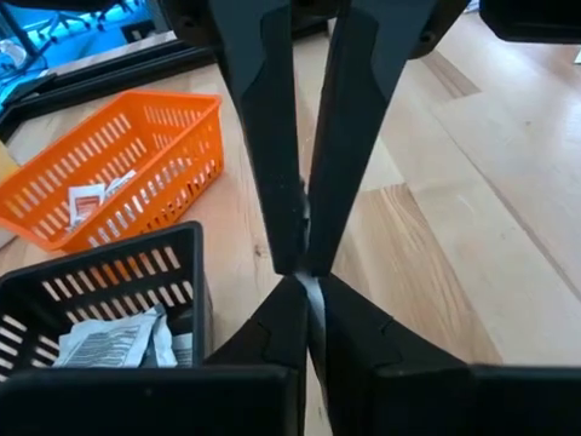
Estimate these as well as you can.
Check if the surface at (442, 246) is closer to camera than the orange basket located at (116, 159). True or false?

true

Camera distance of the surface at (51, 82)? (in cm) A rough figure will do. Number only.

53

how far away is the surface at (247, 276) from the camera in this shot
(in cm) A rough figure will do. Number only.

24

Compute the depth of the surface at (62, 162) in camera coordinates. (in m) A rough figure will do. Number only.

0.30

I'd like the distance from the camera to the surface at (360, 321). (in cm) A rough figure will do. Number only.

7

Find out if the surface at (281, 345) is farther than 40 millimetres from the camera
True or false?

true

